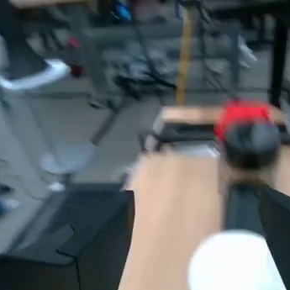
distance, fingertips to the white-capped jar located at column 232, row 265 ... 0.036 m.
